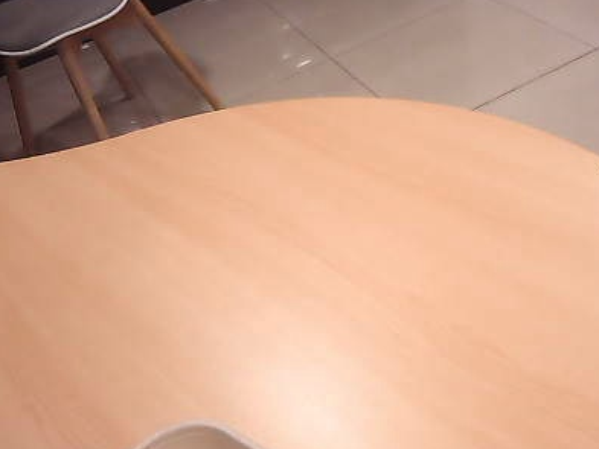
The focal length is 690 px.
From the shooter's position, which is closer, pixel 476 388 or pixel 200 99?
pixel 476 388

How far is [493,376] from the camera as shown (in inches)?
16.37

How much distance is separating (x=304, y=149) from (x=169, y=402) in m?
0.28

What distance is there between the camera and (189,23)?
2.98 meters

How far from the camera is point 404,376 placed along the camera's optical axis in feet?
1.42

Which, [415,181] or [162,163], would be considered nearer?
[415,181]

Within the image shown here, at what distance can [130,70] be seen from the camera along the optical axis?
108.16 inches

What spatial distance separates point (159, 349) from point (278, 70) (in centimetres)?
208.7

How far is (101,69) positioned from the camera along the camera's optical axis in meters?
2.81

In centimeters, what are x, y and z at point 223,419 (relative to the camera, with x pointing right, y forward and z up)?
(-4.9, 44.7, -12.6)

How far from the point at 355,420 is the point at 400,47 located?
2.13 metres

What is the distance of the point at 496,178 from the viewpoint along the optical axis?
554 mm

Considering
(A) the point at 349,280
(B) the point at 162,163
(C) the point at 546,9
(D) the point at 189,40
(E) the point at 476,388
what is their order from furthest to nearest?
1. (D) the point at 189,40
2. (C) the point at 546,9
3. (B) the point at 162,163
4. (A) the point at 349,280
5. (E) the point at 476,388

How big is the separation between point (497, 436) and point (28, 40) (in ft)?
5.88

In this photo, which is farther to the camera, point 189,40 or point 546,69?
point 189,40

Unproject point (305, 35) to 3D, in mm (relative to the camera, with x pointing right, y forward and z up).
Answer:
(26, 2643, 706)

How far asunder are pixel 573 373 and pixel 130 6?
78.63 inches

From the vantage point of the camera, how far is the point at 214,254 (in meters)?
0.57

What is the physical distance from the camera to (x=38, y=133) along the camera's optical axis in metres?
2.46

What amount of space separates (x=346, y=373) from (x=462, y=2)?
2.34 meters

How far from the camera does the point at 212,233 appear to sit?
1.958 feet

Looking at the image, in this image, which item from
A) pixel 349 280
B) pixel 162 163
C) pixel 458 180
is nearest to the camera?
pixel 349 280

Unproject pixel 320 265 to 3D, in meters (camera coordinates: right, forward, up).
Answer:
(0.016, 0.532, -0.032)
